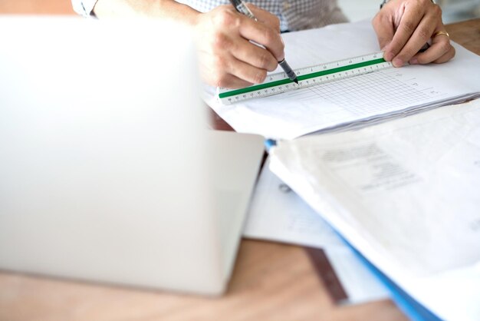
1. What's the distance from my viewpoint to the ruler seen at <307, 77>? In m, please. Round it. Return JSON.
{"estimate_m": 0.88}
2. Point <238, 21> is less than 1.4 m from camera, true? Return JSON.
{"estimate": true}
